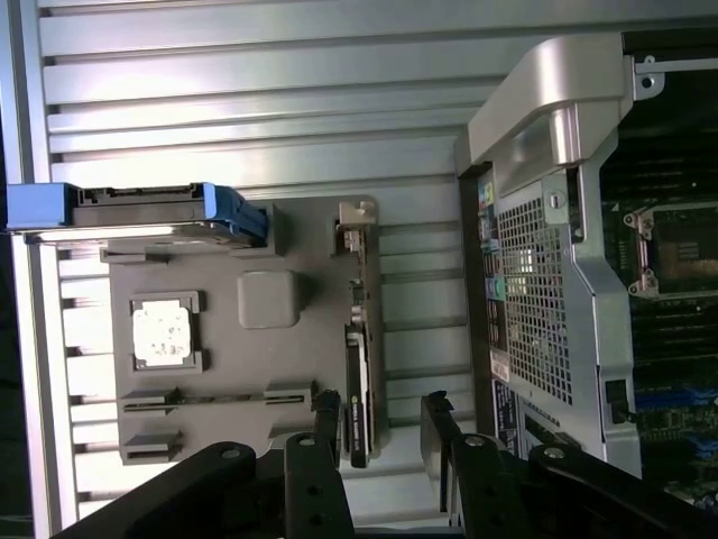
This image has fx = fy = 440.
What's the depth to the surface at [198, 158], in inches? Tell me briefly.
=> In camera coordinates, the surface at [198, 158] has a depth of 14.3 in.
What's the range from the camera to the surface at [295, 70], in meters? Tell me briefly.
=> The camera sees the surface at [295, 70] at a depth of 0.363 m.
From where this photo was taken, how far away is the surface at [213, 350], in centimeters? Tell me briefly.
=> The depth of the surface at [213, 350] is 35.4 cm.
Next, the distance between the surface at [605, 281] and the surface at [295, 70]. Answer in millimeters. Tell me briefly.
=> The real-world distance between the surface at [605, 281] and the surface at [295, 70] is approximately 287 mm.
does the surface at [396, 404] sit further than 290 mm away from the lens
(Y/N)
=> Y.
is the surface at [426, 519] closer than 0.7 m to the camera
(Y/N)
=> Y.
